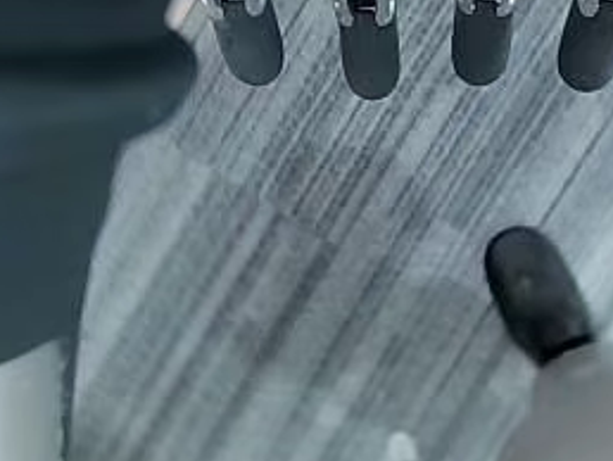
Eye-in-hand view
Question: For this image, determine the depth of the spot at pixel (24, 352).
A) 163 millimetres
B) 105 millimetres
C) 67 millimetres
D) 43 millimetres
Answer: C

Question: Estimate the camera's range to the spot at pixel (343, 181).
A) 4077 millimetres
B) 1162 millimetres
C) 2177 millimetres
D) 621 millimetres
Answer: D

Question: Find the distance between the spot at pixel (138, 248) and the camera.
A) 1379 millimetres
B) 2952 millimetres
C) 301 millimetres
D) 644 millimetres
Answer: D

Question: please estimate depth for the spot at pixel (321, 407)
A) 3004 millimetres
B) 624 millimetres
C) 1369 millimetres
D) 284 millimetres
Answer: B

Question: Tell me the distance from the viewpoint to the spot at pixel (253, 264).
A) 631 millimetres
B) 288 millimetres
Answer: A

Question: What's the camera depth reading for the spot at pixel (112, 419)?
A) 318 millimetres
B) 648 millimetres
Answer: B

